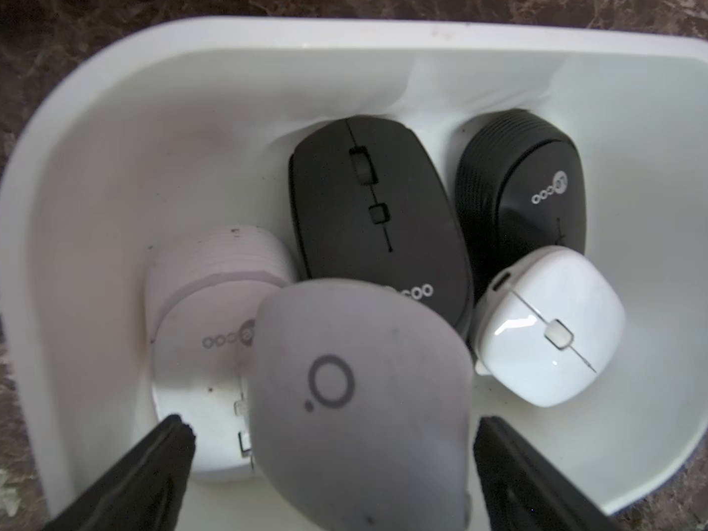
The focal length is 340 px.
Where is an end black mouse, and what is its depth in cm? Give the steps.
Position in the image: (372, 210)
Edges: (301, 255), (454, 211)
Size in the image = √((454 − 301)² + (255 − 211)²) = 159 px
Physical size ≈ 5.6 cm
Distance = focal length × physical size / size in the image = 340 × 5.6 / 159 = 12.0 cm
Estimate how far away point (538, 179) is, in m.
0.142
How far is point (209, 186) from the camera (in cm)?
13.1
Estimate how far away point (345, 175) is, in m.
0.118
